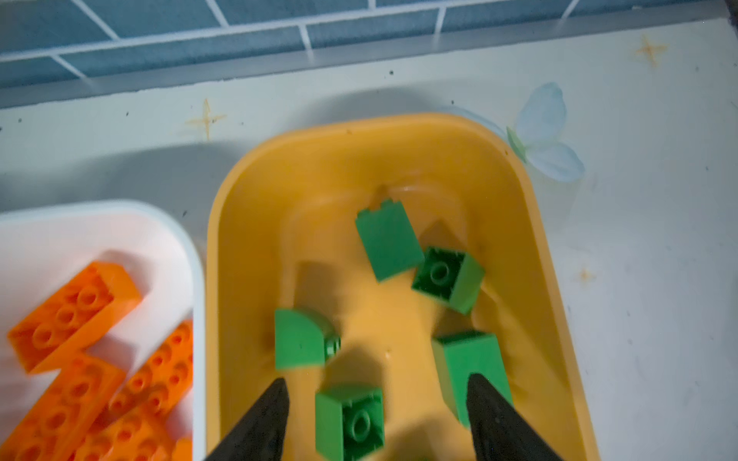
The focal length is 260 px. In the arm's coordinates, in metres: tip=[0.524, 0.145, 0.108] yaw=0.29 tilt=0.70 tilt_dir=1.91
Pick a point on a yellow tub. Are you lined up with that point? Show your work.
Yellow tub: pixel (285, 250)
Where the gripper would land if lowered vertically: (377, 349)
Error right in the picture ≈ -0.064 m
Error up in the picture ≈ 0.063 m
Picture right, in the arm's axes = (cos(yaw), sin(yaw)) = (cos(0.29), sin(0.29)) = (0.958, 0.286)
Picture up, in the arm's axes = (-sin(yaw), cos(yaw)) = (-0.286, 0.958)
Move = error right · picture right + error up · picture up = -0.064 · (0.958, 0.286) + 0.063 · (-0.286, 0.958) = (-0.079, 0.042) m
New position = tip + move = (0.524, 0.145) + (-0.079, 0.042) = (0.445, 0.187) m
Distance to move = √((-0.079)² + 0.042²) = 0.089 m
Lined up (within 0.02 m)? 0.089 ≥ 0.02, so no
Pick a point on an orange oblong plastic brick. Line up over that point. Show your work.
Orange oblong plastic brick: pixel (75, 317)
Where the gripper would land if lowered vertically: (377, 349)
Error right in the picture ≈ -0.187 m
Error up in the picture ≈ 0.023 m
Picture right, in the arm's axes = (cos(yaw), sin(yaw)) = (cos(0.29), sin(0.29)) = (0.958, 0.286)
Picture up, in the arm's axes = (-sin(yaw), cos(yaw)) = (-0.286, 0.958)
Move = error right · picture right + error up · picture up = -0.187 · (0.958, 0.286) + 0.023 · (-0.286, 0.958) = (-0.186, -0.031) m
New position = tip + move = (0.524, 0.145) + (-0.186, -0.031) = (0.338, 0.114) m
Distance to move = √((-0.186)² + (-0.031)²) = 0.189 m
Lined up already (within 0.02 m)? 0.189 ≥ 0.02, so no
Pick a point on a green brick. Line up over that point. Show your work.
Green brick: pixel (393, 248)
Where the gripper would land if lowered vertically: (377, 349)
Error right in the picture ≈ 0.011 m
Error up in the picture ≈ 0.058 m
Picture right, in the arm's axes = (cos(yaw), sin(yaw)) = (cos(0.29), sin(0.29)) = (0.958, 0.286)
Picture up, in the arm's axes = (-sin(yaw), cos(yaw)) = (-0.286, 0.958)
Move = error right · picture right + error up · picture up = 0.011 · (0.958, 0.286) + 0.058 · (-0.286, 0.958) = (-0.006, 0.059) m
New position = tip + move = (0.524, 0.145) + (-0.006, 0.059) = (0.518, 0.204) m
Distance to move = √((-0.006)² + 0.059²) = 0.059 m
Lined up already (within 0.02 m)? 0.059 ≥ 0.02, so no
